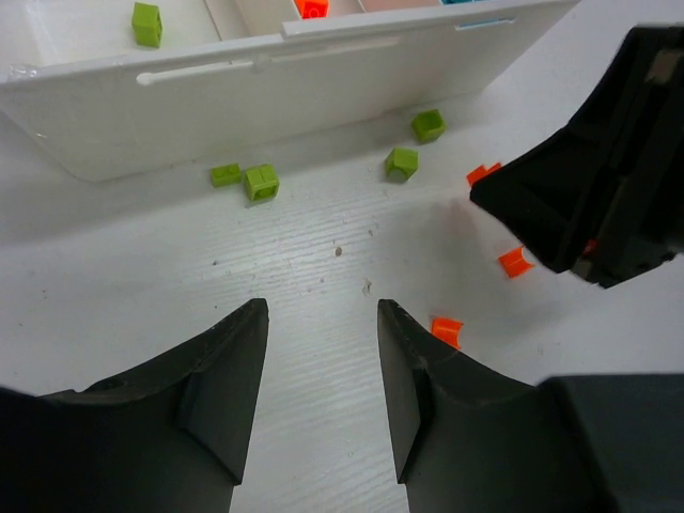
Taking the lime green brick at (402, 160) as reference, the lime green lego at (145, 21) appears on the left side in the photo.
The vertical direction in the picture that takes the lime green brick at (402, 160) to the lime green lego at (145, 21) is up.
